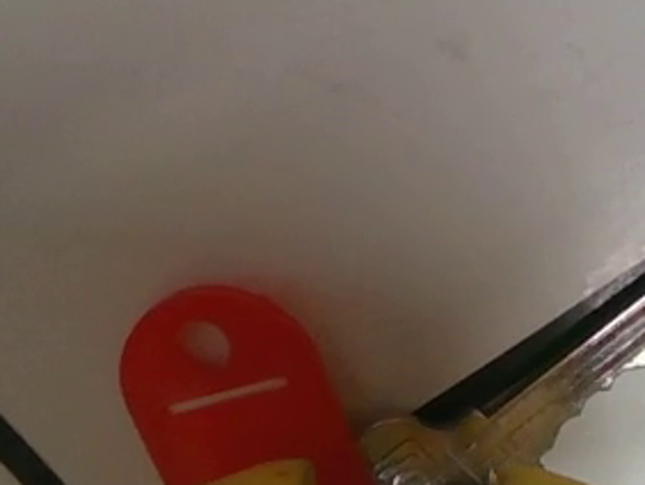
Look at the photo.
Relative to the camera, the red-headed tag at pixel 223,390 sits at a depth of ten centimetres.
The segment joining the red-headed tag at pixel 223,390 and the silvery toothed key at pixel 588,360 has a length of four centimetres.
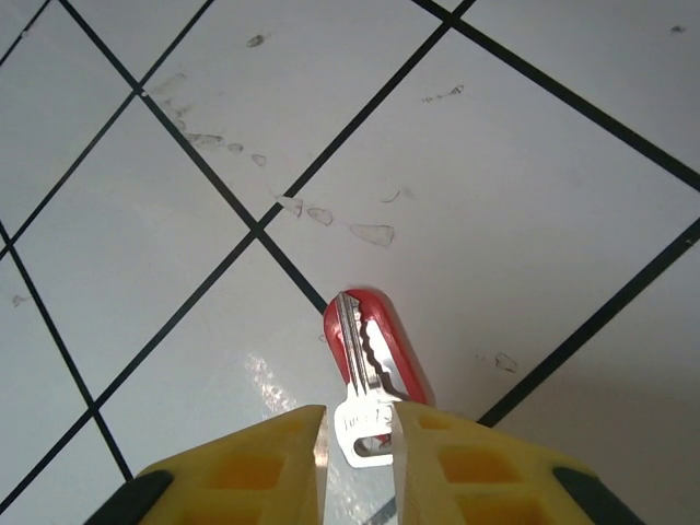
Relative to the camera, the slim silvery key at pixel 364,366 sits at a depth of thirteen centimetres.
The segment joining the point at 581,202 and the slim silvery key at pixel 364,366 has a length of eight centimetres.
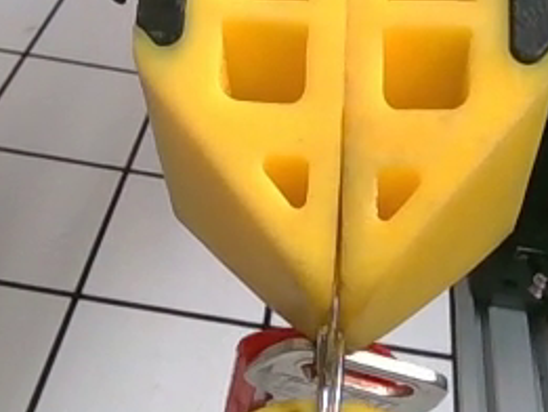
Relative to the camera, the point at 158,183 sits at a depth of fifty-one centimetres.
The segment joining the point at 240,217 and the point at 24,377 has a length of thirty-four centimetres.
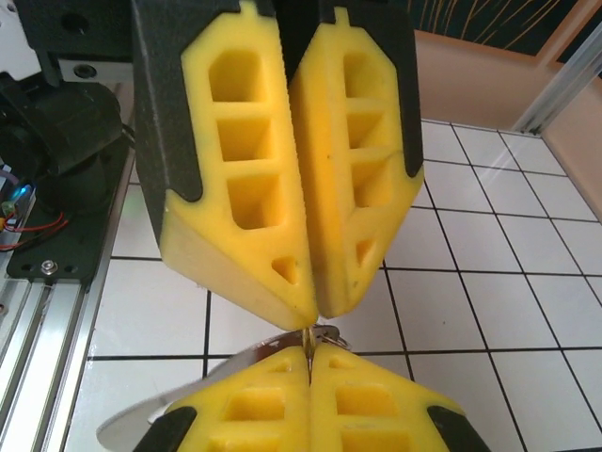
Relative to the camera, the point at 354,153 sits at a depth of eight centimetres.
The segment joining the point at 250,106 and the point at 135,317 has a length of thirty-two centimetres.
